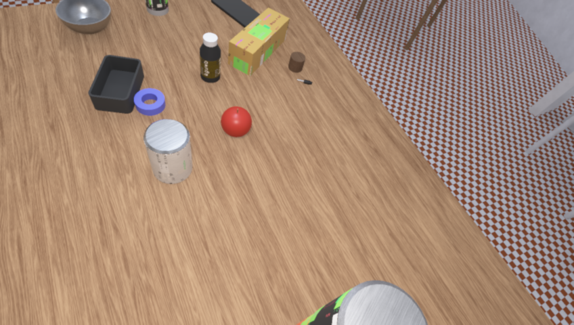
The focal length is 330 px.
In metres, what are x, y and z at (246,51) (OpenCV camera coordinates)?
(-0.095, -0.259, 0.771)

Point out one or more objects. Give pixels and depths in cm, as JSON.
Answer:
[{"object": "box", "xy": [257, 41], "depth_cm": 79.3}, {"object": "cylinder", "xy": [296, 61], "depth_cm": 83.4}, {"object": "bottle", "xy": [210, 59], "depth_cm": 72.8}, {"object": "bowl", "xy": [84, 15], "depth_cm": 81.5}]

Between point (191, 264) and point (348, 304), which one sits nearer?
point (348, 304)

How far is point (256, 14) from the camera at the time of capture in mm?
950

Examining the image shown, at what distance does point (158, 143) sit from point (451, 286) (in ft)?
1.944

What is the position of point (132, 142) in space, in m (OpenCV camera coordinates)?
(-0.309, -0.040, 0.662)

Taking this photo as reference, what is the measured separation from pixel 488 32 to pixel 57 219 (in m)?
2.829

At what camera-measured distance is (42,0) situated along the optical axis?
172.5 cm

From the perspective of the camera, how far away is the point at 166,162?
0.563 meters

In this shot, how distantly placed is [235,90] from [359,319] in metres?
0.641

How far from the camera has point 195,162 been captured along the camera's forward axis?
664 mm

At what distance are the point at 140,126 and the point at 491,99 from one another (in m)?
2.041

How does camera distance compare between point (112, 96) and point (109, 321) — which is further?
point (112, 96)

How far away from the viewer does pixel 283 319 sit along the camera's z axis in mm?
540

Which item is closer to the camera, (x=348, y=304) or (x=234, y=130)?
(x=348, y=304)

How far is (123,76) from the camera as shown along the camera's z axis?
744 mm

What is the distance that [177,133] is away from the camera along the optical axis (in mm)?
563

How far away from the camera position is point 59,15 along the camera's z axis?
0.762m
